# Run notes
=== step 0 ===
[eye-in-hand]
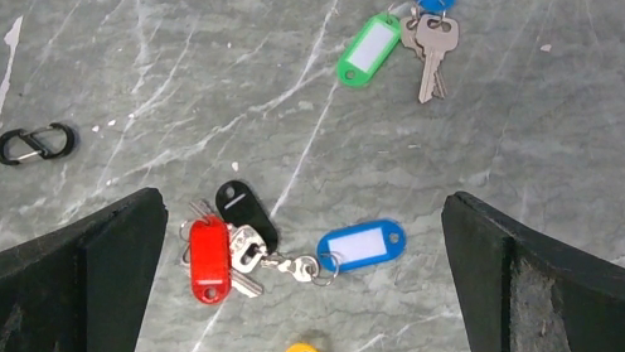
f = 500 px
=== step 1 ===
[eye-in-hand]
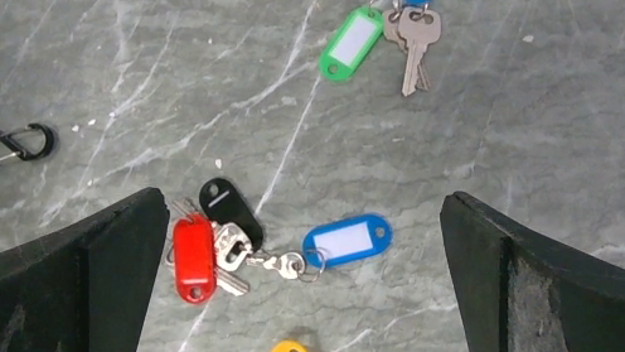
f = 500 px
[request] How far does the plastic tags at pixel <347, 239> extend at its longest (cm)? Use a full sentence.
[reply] The longest visible dimension of the plastic tags at pixel <347, 239> is 4.9 centimetres.
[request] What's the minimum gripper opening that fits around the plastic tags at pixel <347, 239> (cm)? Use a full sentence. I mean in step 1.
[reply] The plastic tags at pixel <347, 239> is approximately 2.3 centimetres in width.
